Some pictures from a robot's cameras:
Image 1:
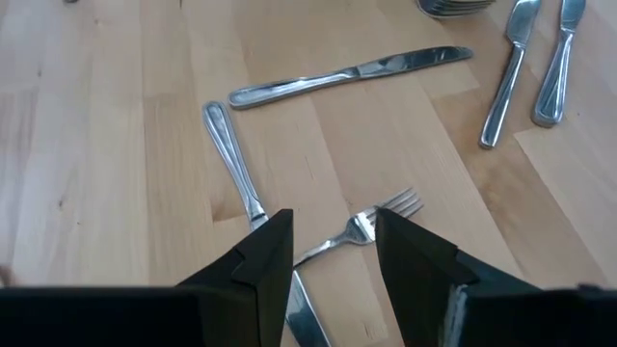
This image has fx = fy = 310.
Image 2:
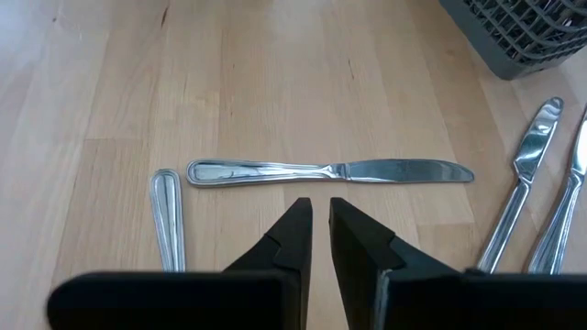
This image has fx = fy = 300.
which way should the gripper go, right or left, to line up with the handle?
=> left
